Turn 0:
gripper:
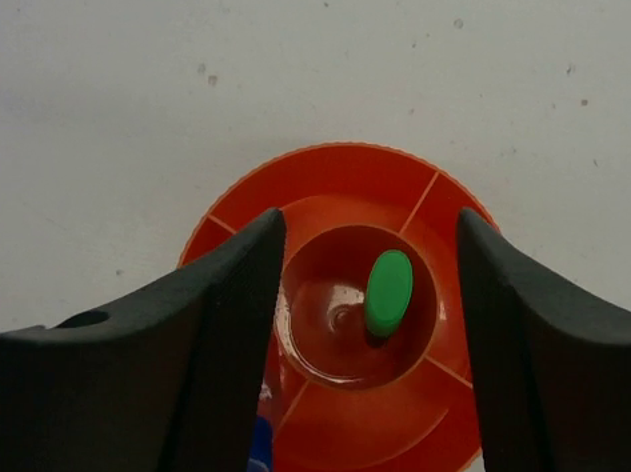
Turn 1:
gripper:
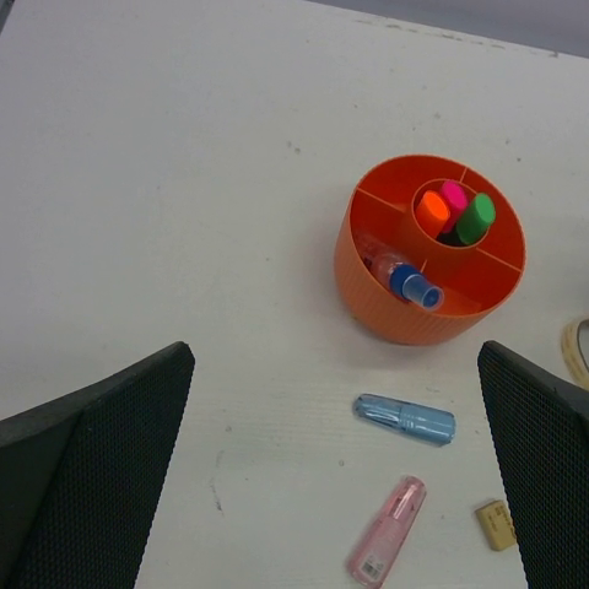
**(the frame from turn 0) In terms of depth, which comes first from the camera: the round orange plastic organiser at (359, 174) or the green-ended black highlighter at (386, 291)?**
Should be the green-ended black highlighter.

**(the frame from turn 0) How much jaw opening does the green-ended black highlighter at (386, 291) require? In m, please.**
Somewhere near 0.015 m.

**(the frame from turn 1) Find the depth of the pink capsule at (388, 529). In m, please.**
0.356 m from the camera.

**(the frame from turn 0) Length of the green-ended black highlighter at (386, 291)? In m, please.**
Roughly 0.033 m.

